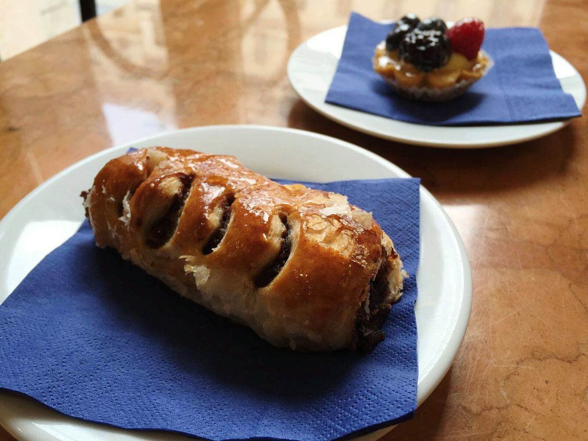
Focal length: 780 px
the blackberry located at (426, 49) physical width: 0.023 m
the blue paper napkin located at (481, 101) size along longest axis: 0.140 m
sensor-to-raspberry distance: 0.445 m
